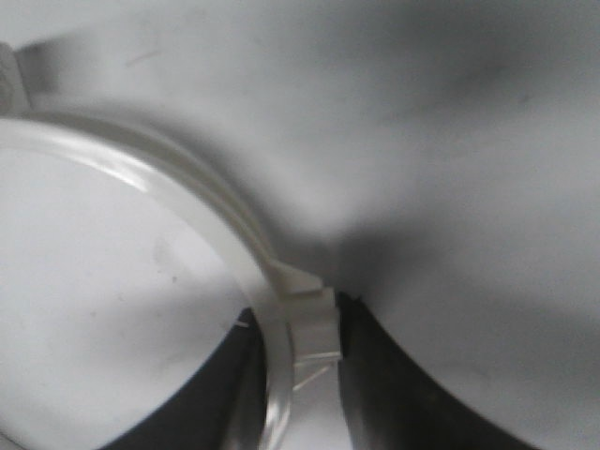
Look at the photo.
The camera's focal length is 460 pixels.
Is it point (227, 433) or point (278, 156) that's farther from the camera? Farther: point (278, 156)
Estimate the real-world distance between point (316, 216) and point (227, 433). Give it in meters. It's about 0.068m.
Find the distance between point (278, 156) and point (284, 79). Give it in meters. Looks like 0.019m.
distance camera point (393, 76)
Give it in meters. Roughly 0.115m from the viewpoint.
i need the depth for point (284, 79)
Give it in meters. Estimated at 0.117m.
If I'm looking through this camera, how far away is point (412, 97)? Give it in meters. Point (412, 97) sits about 0.115m away.
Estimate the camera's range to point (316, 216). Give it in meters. Maybe 0.125m.
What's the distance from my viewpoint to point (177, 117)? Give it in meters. About 0.122m.
